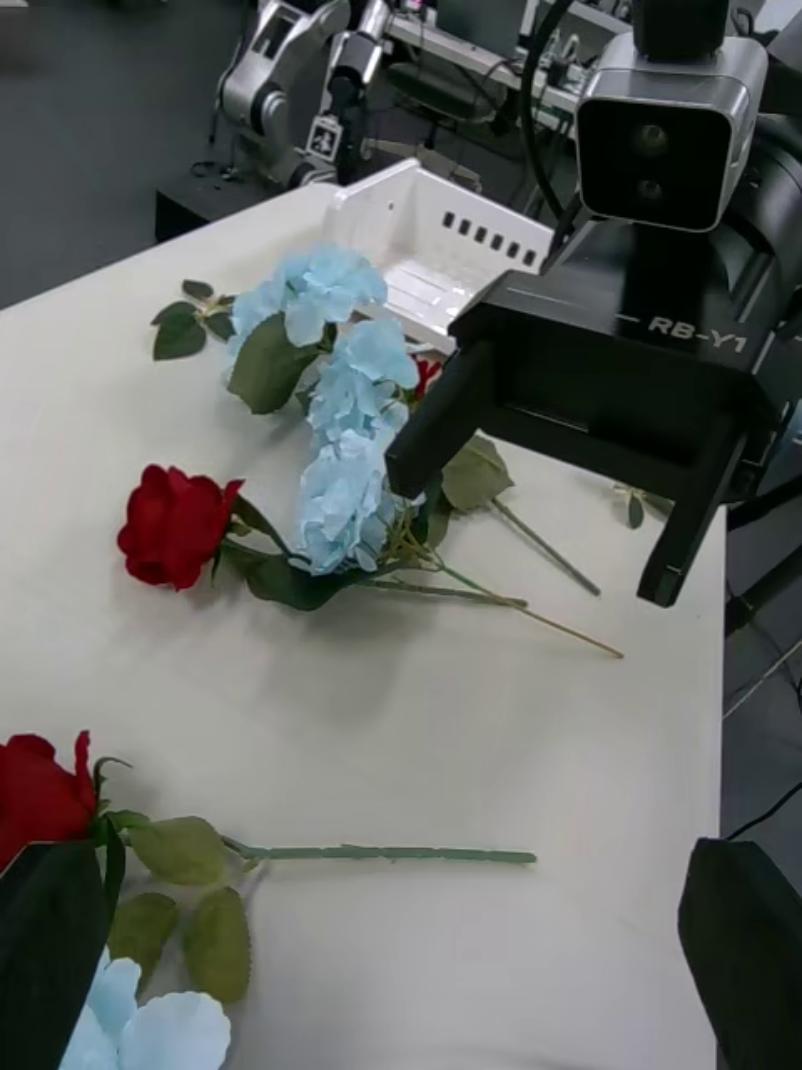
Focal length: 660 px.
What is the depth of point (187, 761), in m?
0.378
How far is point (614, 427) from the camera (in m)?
0.234
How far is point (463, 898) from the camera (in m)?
0.370
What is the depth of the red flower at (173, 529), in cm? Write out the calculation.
Real size ≈ 7.6 cm
Edge pixels: (158, 584), (189, 476)
Size in pixels = √((189 − 158)² + (584 − 476)²) = 112 px
Depth = focal length × real size ÷ size in pixels = 660 × 7.6 ÷ 112 = 44.8 cm
